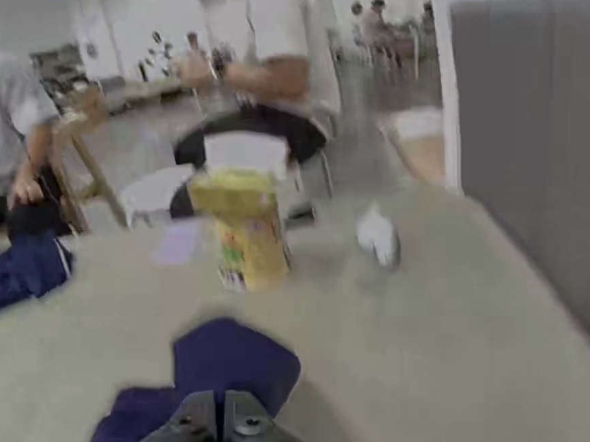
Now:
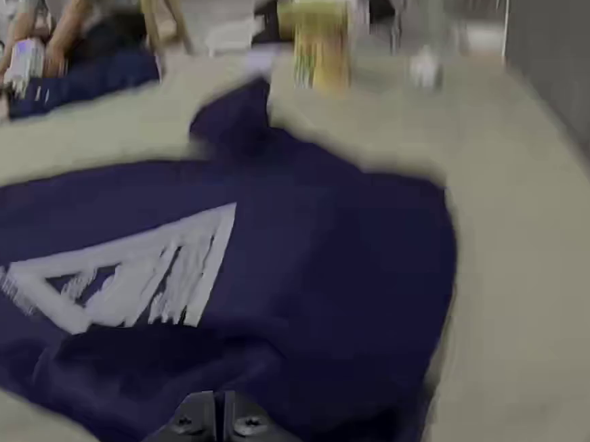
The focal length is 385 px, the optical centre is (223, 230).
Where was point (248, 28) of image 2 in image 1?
[168, 182]
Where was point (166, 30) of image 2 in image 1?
[84, 181]
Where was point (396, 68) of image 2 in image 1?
[342, 240]
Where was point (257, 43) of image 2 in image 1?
[176, 212]
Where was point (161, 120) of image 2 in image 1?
[66, 359]
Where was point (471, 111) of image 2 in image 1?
[446, 296]
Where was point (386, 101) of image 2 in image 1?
[339, 304]
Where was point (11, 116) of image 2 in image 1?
out of view
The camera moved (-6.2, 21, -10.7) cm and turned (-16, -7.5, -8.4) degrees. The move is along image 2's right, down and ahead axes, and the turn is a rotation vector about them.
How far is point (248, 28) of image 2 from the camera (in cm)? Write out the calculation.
Same point in image 1: (168, 182)
Lens distortion: too large to triangulate
Depth ≈ 127.3 cm
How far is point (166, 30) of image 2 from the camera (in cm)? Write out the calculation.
Same point in image 1: (84, 181)
Lens distortion: too large to triangulate
Depth ≈ 156.8 cm
